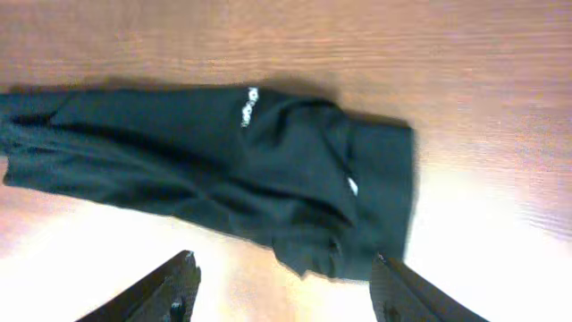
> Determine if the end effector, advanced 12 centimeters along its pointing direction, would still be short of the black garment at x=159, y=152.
Yes.
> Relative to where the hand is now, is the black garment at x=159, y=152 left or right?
Left.
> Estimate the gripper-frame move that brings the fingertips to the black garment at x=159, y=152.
Left by 16.0 centimeters, then down by 7.3 centimeters, then forward by 26.7 centimeters.
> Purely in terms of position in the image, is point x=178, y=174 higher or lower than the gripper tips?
Higher.
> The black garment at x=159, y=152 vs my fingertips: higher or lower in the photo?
Higher.
